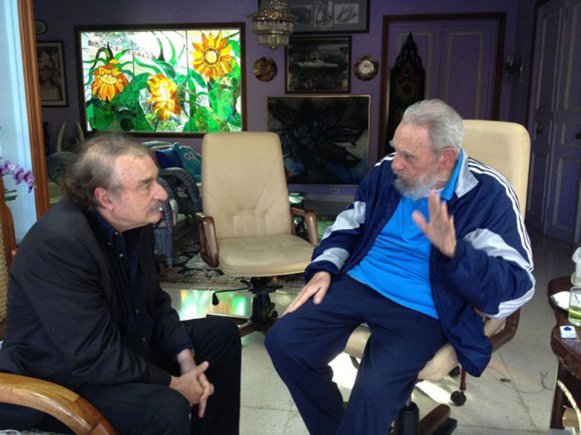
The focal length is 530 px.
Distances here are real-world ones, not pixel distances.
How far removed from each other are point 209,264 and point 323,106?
4258 mm

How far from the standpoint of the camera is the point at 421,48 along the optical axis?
20.4 ft

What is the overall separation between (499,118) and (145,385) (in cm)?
591

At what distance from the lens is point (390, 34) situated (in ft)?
20.6

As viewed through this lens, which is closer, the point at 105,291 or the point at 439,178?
the point at 105,291

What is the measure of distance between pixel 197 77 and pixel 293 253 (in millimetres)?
4739

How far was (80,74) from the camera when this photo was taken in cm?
694

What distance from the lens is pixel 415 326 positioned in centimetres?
157

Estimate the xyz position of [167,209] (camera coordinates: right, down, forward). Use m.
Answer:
(-0.90, -0.06, 3.83)

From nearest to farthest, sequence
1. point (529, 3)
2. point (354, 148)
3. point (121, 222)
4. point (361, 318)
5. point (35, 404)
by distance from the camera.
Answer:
point (35, 404) → point (121, 222) → point (361, 318) → point (529, 3) → point (354, 148)

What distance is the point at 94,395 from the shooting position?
1271mm

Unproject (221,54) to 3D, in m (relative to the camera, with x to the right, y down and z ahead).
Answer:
(-0.87, -2.06, 6.63)

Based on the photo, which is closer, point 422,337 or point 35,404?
point 35,404

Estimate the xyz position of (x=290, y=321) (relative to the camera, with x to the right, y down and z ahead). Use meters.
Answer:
(0.00, 0.33, 1.69)

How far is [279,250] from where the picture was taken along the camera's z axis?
261 centimetres

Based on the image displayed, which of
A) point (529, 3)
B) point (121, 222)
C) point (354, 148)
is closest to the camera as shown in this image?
point (121, 222)

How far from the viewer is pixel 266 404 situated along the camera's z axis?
211 centimetres

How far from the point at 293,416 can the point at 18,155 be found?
61.6 inches

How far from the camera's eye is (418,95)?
627cm

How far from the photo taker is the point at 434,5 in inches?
241

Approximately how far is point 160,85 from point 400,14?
313 cm

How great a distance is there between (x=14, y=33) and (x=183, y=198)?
9.06ft

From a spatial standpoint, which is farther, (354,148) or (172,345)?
(354,148)
